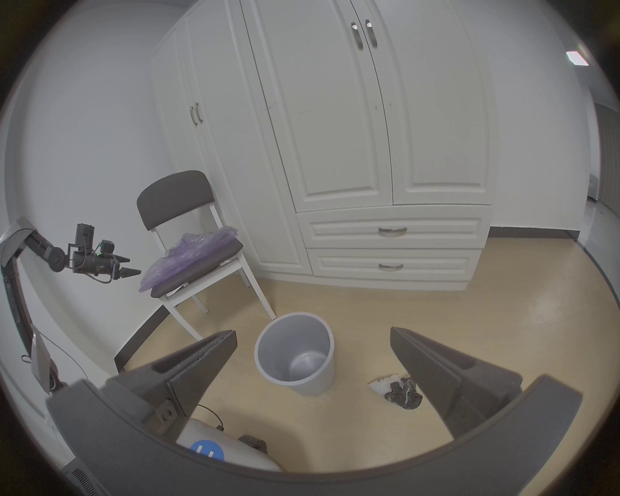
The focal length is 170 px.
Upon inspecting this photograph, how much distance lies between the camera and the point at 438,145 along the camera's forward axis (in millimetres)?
397

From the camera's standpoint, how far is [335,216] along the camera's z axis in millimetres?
669

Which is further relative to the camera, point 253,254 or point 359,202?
point 253,254

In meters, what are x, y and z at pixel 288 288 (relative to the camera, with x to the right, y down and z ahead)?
(-0.127, 0.241, 0.984)

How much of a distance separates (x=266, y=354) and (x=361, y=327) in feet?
1.351

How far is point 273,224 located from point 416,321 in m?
0.789

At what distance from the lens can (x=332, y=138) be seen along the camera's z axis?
51.0 centimetres

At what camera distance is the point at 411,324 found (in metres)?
0.600

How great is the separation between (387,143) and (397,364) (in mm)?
759

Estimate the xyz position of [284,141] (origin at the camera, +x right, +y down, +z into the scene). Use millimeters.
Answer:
(-97, -405, 566)

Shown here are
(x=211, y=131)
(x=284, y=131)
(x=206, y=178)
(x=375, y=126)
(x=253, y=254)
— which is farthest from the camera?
(x=253, y=254)

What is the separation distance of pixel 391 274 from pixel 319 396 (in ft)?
1.935

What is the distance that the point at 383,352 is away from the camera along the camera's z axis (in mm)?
538

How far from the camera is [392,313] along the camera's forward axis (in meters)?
0.676

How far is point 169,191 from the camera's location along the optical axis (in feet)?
2.099

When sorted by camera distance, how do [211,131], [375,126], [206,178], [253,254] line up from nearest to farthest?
[375,126]
[211,131]
[206,178]
[253,254]

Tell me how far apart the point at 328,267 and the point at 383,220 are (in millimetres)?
363

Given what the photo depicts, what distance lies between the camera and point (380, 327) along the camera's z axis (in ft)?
2.075

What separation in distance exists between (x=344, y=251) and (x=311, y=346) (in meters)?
0.426

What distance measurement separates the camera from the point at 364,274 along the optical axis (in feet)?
2.593

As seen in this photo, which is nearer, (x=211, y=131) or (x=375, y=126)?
(x=375, y=126)

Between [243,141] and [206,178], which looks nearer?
[243,141]

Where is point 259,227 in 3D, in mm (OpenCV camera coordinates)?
(-262, -112, 855)
